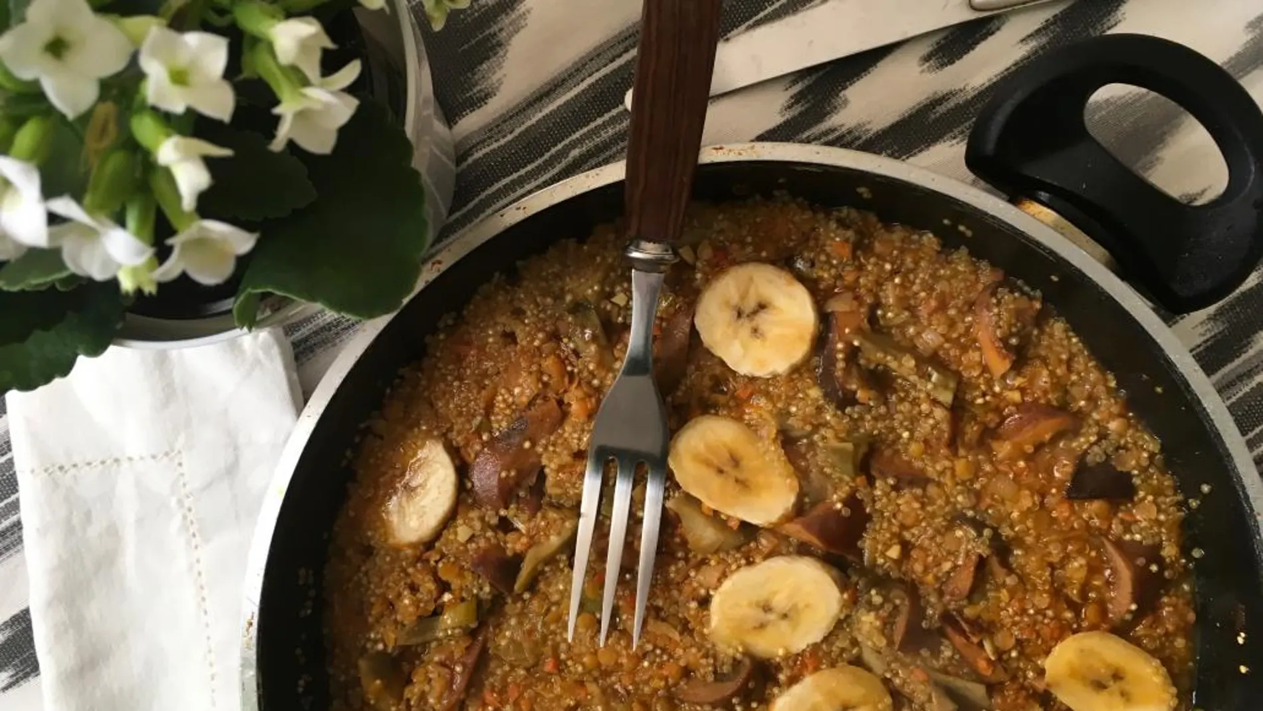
the fork tines located at [617, 533] long side (cm): 5.0
length (the sliced vegetable located at [513, 455]) (cm): 3.4
the sliced vegetable located at [513, 455]_width (cm): 1.5
breadth of the banana slice located at [757, 320] (cm): 3.2
the fork tines located at [617, 533] grip opening (cm): 2.0
